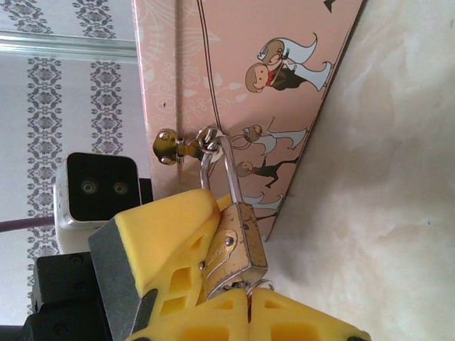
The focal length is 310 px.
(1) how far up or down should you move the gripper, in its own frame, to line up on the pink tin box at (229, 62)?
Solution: up: 65 mm
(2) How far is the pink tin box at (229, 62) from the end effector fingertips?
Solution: 91 mm
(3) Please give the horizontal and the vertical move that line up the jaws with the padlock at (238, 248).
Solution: left: 3 mm and up: 10 mm
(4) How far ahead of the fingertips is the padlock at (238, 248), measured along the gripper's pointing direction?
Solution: 15 mm
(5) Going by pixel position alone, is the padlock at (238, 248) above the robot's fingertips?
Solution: yes
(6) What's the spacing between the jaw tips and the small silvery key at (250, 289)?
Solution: 8 mm
